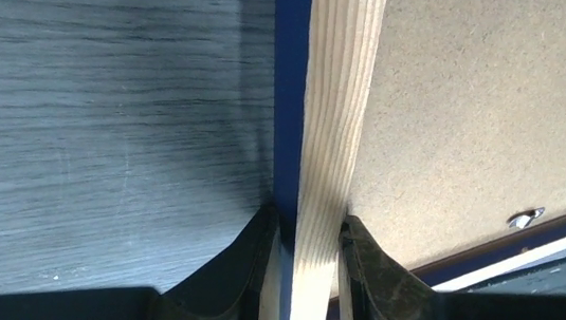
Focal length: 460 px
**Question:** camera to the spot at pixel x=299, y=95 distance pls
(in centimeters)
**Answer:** approx. 11.2 cm

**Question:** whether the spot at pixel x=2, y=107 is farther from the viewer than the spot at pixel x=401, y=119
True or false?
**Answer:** false

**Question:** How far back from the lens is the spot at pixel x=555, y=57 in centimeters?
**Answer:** approx. 13.6 cm

